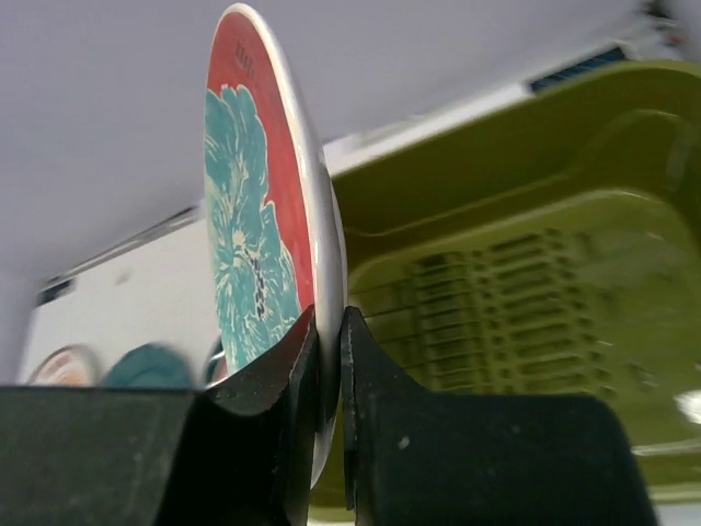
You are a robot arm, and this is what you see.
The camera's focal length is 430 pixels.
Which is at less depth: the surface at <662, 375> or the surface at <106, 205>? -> the surface at <662, 375>
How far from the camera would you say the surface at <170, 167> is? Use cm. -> around 67.6 cm
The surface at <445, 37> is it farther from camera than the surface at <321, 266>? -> yes
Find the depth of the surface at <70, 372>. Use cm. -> around 73.6 cm
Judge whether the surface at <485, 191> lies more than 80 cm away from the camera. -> no
